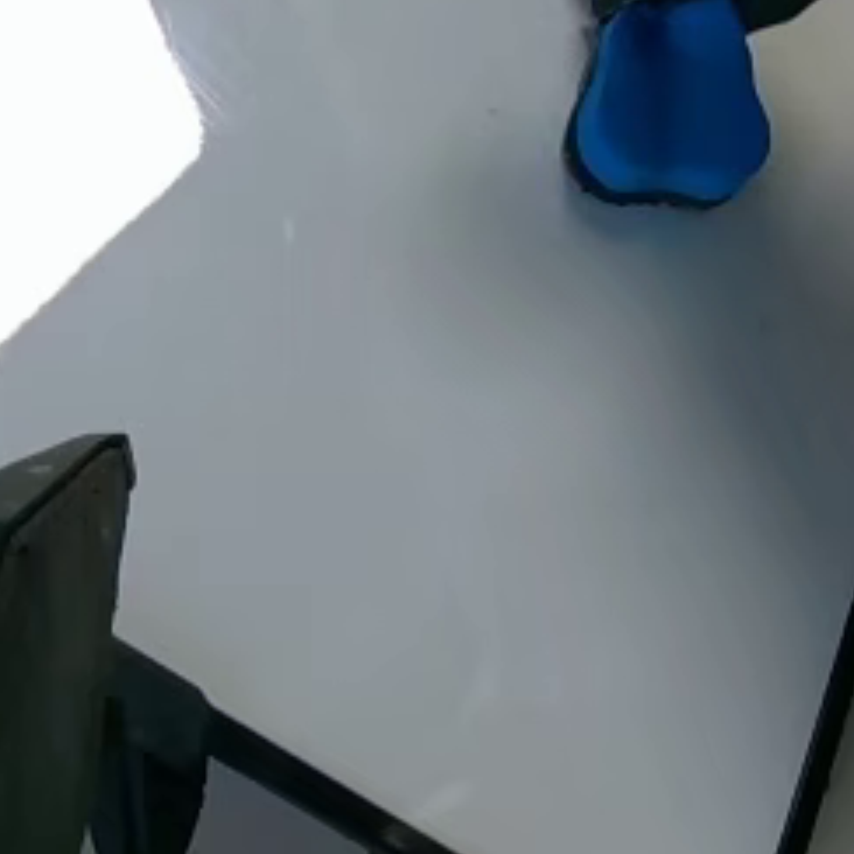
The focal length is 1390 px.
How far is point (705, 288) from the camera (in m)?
0.262
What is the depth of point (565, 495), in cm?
23.0
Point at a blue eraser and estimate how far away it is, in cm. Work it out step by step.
Position in the image: (670, 120)
Edge pixels: (668, 1), (668, 201)
Apparent span = 201 - 1 = 200 px
Physical span ≈ 3.8 cm
Distance = focal length * physical span / apparent span = 1390 * 3.8 / 200 = 26.4 cm
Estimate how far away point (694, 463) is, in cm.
24.4
